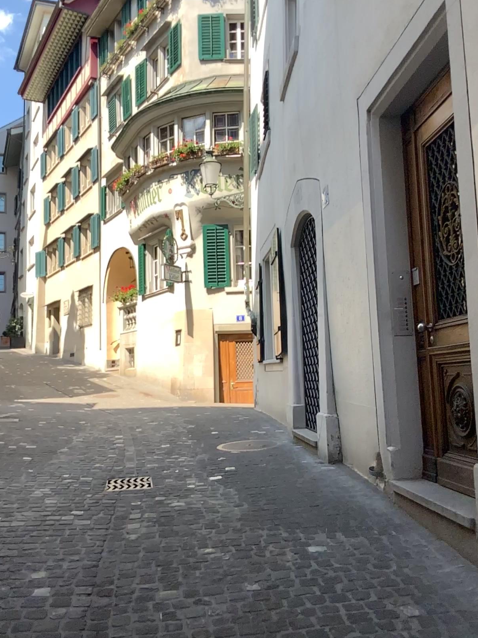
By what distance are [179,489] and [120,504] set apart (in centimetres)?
56

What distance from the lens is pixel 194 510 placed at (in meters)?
4.35

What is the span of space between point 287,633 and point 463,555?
3.90 ft

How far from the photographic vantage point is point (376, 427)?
4.67 m

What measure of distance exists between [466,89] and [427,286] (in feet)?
4.72

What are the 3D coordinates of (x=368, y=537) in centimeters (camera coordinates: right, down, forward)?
(73, 124, 363)

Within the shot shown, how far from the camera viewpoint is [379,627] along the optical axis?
8.49 feet

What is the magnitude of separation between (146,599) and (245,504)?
5.24 ft

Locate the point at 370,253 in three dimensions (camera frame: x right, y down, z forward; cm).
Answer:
(95, -47, 462)

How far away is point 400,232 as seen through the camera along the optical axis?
15.0ft

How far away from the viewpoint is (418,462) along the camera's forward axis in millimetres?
4428

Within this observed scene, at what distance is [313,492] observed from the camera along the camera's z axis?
4.66 m

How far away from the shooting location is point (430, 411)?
13.7 feet

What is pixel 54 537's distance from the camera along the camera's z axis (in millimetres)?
3778

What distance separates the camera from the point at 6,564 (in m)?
3.34

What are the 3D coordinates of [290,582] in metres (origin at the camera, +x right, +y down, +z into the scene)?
(0.25, 1.26, 3.07)

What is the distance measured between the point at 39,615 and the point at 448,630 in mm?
1722
